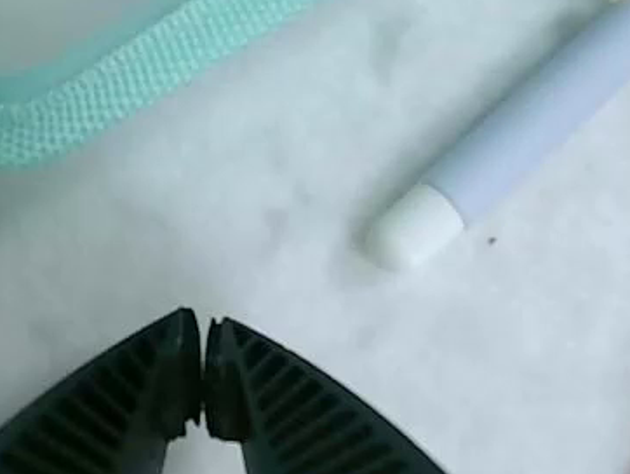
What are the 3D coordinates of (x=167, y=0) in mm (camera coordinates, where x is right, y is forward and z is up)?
(-26, 138, 42)

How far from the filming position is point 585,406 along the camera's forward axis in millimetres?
139

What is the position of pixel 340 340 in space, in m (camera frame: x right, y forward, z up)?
(0.004, 0.136, -0.018)

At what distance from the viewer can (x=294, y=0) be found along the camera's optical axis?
0.369 ft

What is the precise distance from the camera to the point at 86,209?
5.27 inches

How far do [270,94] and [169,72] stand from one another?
0.108 ft

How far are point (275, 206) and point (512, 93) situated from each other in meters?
0.05

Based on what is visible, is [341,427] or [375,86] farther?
[375,86]

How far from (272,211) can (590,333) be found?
0.06 meters

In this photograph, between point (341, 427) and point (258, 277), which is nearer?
point (341, 427)

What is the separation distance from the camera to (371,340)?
13.6cm

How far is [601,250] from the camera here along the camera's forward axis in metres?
0.14

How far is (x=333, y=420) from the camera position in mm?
101

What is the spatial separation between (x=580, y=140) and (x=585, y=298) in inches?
1.09

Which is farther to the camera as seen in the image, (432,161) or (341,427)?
(432,161)

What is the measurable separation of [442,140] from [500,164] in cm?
1.2

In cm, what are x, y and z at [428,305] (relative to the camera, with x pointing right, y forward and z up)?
(2.0, 13.8, -1.2)

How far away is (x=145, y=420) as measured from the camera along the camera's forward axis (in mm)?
101

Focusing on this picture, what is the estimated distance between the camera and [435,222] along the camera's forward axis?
0.435 ft

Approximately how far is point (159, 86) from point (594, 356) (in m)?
0.09

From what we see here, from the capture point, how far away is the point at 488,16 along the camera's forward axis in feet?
0.47
